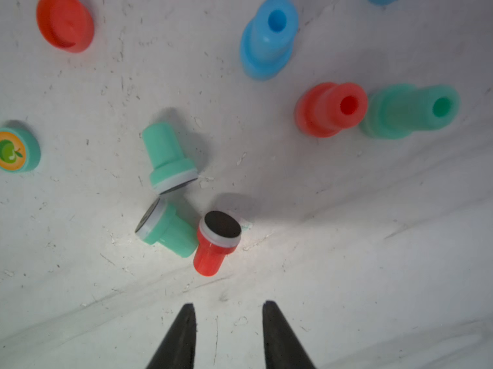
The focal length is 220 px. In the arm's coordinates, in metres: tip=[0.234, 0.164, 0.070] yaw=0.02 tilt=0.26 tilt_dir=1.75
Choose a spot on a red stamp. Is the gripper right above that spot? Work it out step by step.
Red stamp: pixel (215, 242)
Where the gripper would land: (232, 250)
Gap right in the image ≈ -0.010 m
Gap up in the image ≈ 0.017 m
Image right, in the arm's axes = (cos(yaw), sin(yaw)) = (cos(0.02), sin(0.02)) = (1.000, 0.020)
Image up, in the arm's axes = (-sin(yaw), cos(yaw)) = (-0.020, 1.000)
Move = gap right × image right + gap up × image up = -0.010 × (1.000, 0.020) + 0.017 × (-0.020, 1.000) = (-0.010, 0.017) m
Target = tip + move = (0.234, 0.164) + (-0.010, 0.017) = (0.224, 0.181) m
Length of the move = √((-0.010)² + 0.017²) = 0.01972 m
Lined up (within 0.02 m)? 0.01972 < 0.02, so yes
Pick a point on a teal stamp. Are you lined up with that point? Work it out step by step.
Teal stamp: pixel (167, 229)
Where the gripper would land: (232, 250)
Gap right in the image ≈ -0.037 m
Gap up in the image ≈ 0.023 m
Image right, in the arm's axes = (cos(yaw), sin(yaw)) = (cos(0.02), sin(0.02)) = (1.000, 0.020)
Image up, in the arm's axes = (-sin(yaw), cos(yaw)) = (-0.020, 1.000)
Move = gap right × image right + gap up × image up = -0.037 × (1.000, 0.020) + 0.023 × (-0.020, 1.000) = (-0.037, 0.022) m
Target = tip + move = (0.234, 0.164) + (-0.037, 0.022) = (0.197, 0.186) m
Length of the move = √((-0.037)² + 0.022²) = 0.043 m
Lined up (within 0.02 m)? 0.043 ≥ 0.02, so no
